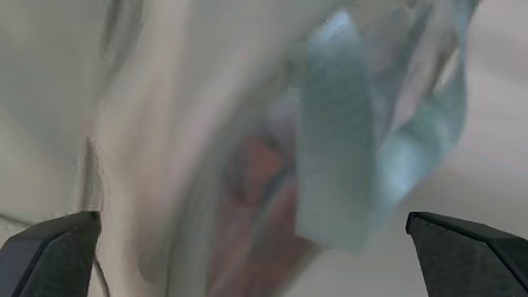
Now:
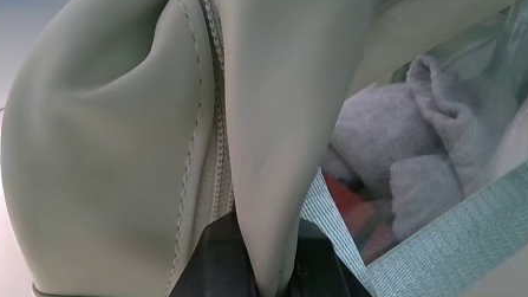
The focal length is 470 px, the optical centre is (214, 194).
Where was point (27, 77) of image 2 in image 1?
moved
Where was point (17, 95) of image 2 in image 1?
moved
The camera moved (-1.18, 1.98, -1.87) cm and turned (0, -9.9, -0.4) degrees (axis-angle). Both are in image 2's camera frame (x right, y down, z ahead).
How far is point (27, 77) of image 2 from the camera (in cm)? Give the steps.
Same point in image 1: it moved, so can't triangulate
Depth ≈ 9.7 cm
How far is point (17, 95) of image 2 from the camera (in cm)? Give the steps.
Same point in image 1: it moved, so can't triangulate
Depth ≈ 9.9 cm
